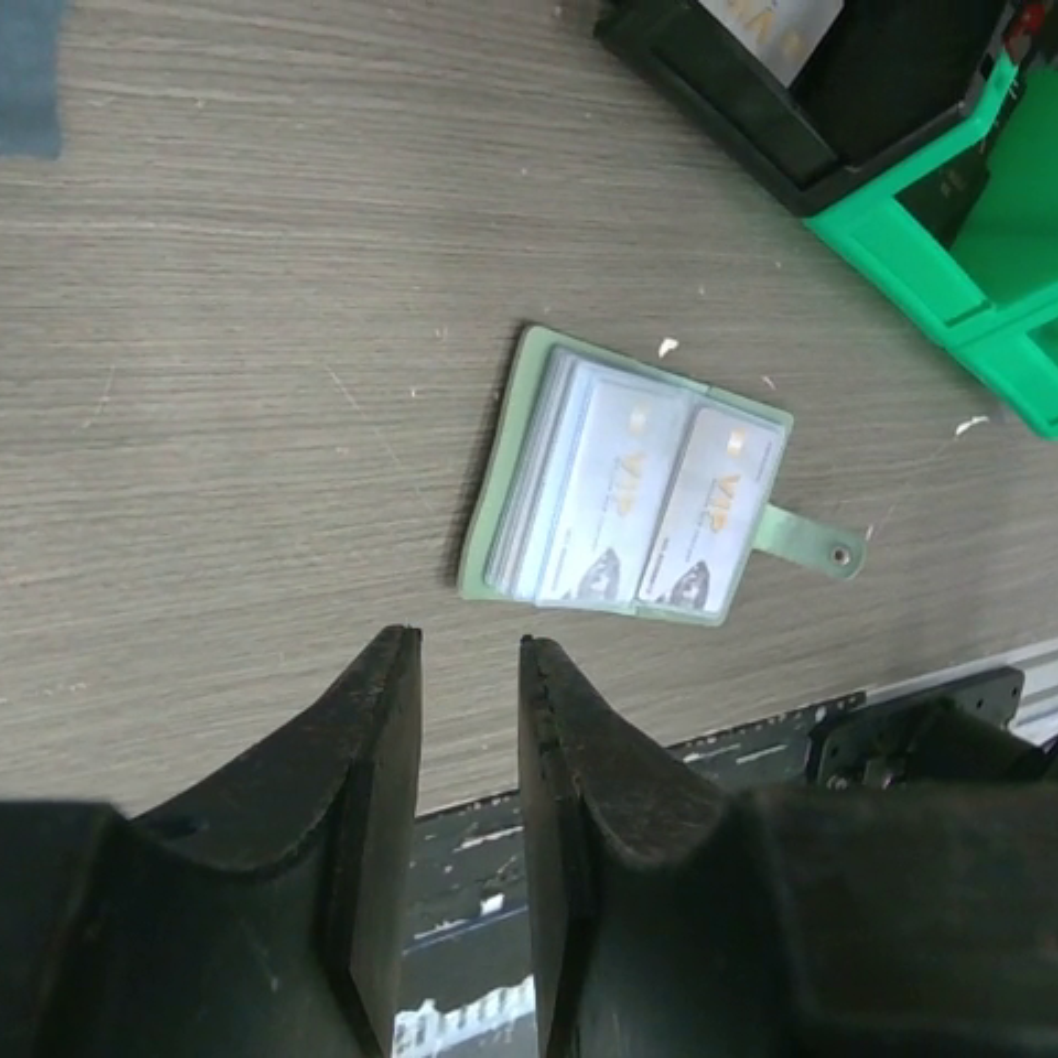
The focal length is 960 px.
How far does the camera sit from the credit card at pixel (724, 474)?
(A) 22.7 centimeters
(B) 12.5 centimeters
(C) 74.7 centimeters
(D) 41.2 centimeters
(D)
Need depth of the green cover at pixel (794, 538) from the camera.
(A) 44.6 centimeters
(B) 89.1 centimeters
(A)
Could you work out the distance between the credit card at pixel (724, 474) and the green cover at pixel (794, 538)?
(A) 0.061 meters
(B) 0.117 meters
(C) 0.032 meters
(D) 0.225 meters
(A)
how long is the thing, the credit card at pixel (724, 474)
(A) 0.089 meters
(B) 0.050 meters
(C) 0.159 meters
(A)
